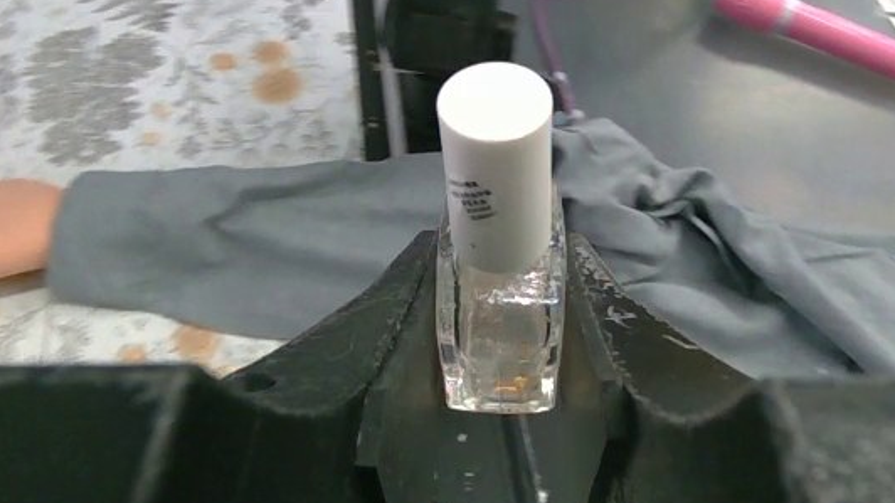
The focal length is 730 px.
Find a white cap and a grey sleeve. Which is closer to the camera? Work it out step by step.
White cap: pixel (495, 96), depth ~ 9.5 cm
Grey sleeve: pixel (238, 251), depth ~ 46.3 cm
Depths: 9.5 < 46.3
Answer: white cap
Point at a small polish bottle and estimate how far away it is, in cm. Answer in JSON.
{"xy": [500, 278], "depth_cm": 11.1}
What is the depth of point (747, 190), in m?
0.568
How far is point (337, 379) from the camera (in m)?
0.075
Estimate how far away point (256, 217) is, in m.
0.462
